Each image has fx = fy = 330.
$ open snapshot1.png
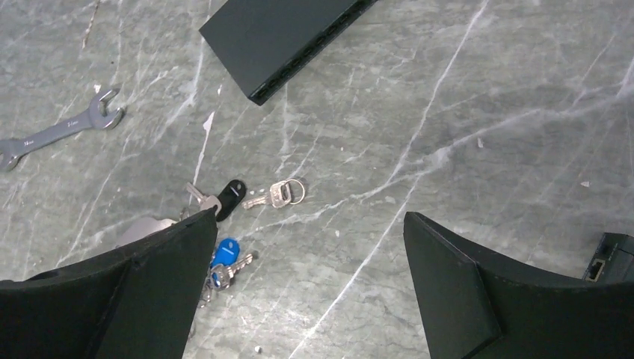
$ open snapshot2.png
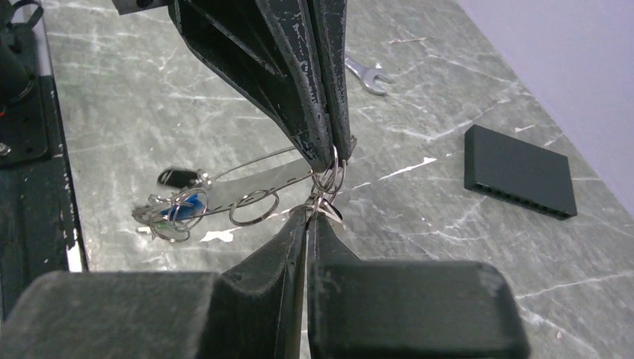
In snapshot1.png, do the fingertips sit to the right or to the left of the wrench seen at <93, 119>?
right

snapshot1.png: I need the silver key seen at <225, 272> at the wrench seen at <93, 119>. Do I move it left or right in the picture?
left

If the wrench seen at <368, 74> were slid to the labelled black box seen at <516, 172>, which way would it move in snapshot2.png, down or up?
down

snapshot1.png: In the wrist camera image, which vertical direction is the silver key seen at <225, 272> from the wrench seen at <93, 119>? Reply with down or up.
down

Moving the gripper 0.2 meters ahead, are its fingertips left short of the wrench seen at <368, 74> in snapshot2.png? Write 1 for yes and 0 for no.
1

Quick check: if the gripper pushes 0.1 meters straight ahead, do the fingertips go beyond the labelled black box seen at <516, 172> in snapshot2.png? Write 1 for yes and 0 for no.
0

